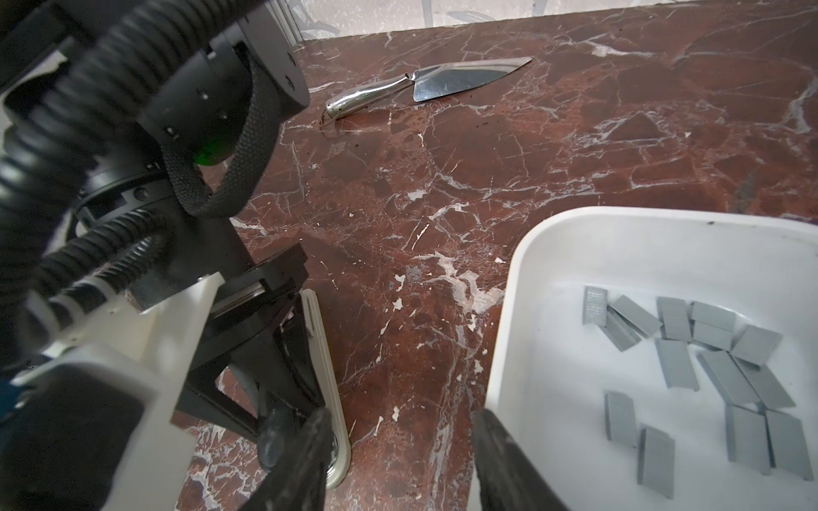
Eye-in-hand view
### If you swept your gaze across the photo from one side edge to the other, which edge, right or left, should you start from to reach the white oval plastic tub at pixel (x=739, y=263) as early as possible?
right

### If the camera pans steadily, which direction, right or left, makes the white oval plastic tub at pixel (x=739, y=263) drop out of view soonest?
left

